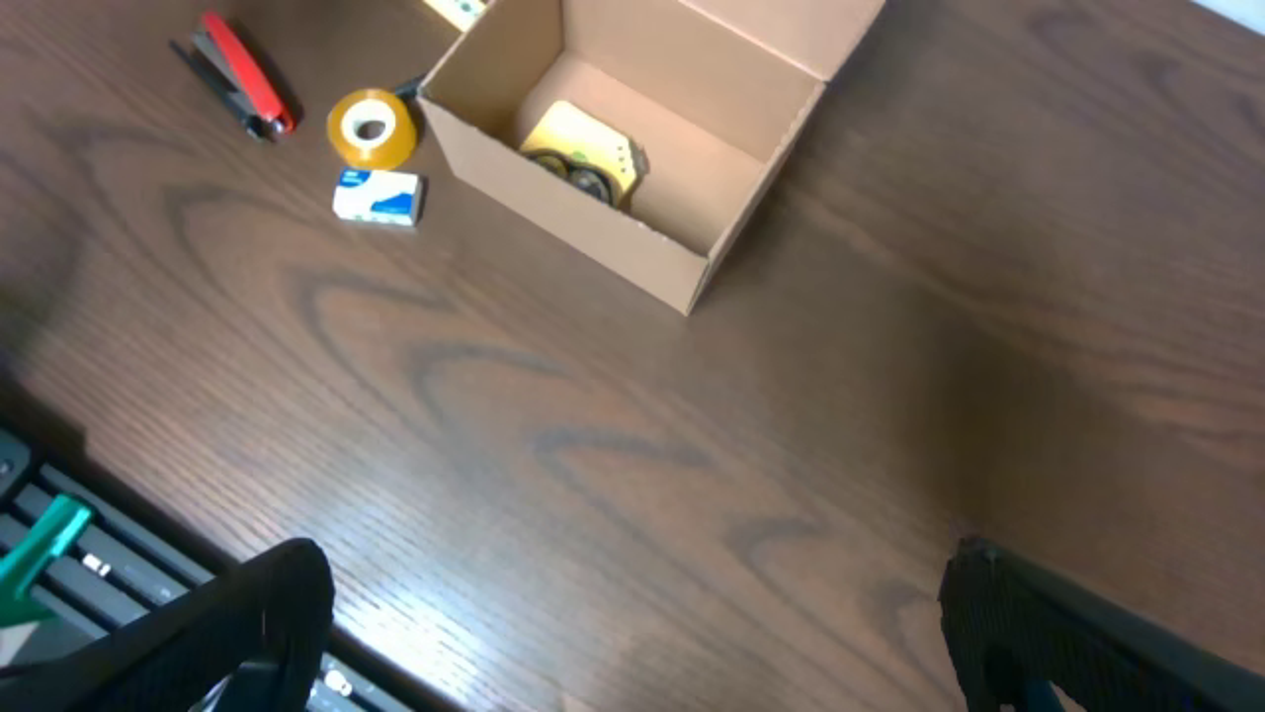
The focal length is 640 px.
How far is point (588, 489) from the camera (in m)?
0.403
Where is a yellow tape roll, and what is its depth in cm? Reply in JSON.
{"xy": [370, 129], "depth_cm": 44.7}
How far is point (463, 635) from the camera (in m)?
0.380
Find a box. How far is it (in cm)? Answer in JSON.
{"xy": [700, 72], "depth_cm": 42.1}
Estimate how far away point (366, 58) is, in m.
0.469
